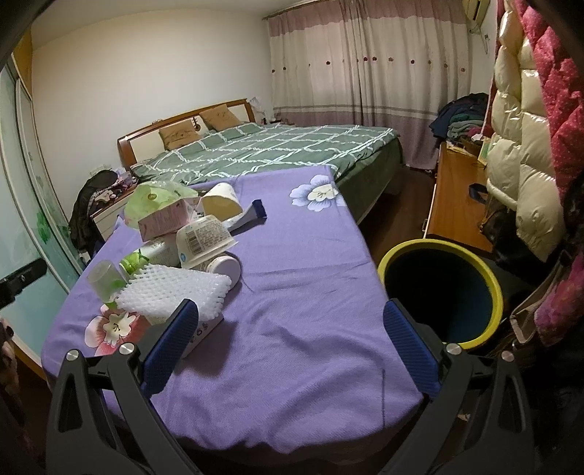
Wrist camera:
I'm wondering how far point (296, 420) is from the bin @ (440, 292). 390mm
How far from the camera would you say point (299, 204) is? 442mm
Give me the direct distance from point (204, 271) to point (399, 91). 2979mm
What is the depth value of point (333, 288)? 256mm
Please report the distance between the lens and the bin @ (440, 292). 379mm
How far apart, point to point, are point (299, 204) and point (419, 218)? 1639mm
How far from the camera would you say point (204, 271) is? 258mm
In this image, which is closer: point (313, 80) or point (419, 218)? point (419, 218)
